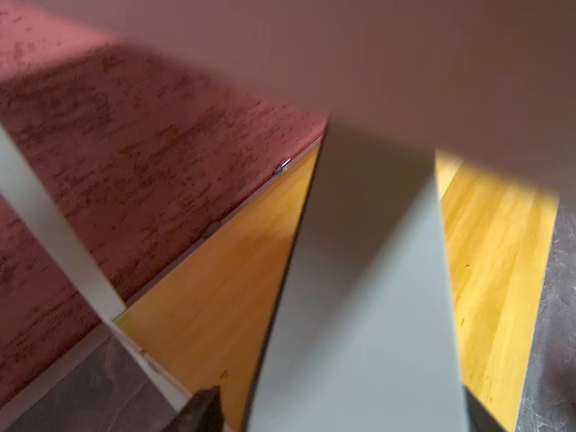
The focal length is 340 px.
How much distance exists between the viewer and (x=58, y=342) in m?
0.38

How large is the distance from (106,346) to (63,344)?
0.176 ft

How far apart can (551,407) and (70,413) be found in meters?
0.43

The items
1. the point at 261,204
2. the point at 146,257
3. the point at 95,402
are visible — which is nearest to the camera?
the point at 261,204

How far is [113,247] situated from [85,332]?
9.5cm

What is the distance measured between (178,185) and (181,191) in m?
0.01

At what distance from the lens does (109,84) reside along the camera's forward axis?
315 mm

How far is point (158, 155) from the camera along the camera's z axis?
38.3 cm

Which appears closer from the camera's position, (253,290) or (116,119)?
(253,290)

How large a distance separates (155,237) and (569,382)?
46.5 centimetres

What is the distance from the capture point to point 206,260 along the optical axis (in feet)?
0.73

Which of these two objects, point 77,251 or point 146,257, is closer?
point 77,251

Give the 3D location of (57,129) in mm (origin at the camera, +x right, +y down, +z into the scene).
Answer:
(-182, -65, 297)

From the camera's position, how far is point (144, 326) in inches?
7.68

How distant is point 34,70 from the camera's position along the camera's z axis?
10.62 inches

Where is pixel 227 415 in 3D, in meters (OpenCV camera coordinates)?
(-0.026, 0.085, 0.160)

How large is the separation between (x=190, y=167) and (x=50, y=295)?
18.0 cm

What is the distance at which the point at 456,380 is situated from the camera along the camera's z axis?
0.214ft

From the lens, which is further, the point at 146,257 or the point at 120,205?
the point at 146,257

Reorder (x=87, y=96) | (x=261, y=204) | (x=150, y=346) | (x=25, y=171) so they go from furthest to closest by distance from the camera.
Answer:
1. (x=87, y=96)
2. (x=261, y=204)
3. (x=150, y=346)
4. (x=25, y=171)

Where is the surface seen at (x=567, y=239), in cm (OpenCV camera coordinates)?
(38.4, 3.0, 41.8)

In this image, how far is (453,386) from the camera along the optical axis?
2.56 inches

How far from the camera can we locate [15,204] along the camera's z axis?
14.3 centimetres
